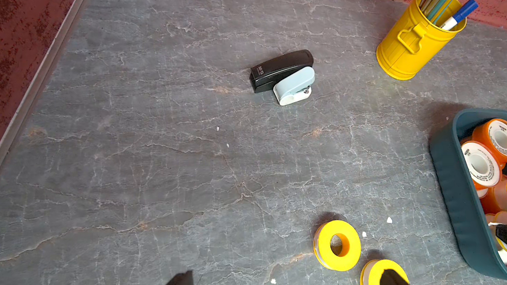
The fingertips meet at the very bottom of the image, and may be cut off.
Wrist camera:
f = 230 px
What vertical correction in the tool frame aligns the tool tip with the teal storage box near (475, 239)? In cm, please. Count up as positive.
-16.2
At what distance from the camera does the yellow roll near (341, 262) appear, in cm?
29.5
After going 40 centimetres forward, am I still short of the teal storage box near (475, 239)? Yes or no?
No.
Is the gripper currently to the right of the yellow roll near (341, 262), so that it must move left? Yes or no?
No.
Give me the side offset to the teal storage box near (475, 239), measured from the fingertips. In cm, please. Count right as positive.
26.5
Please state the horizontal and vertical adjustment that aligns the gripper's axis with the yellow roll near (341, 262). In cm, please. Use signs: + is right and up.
7.2, -16.4
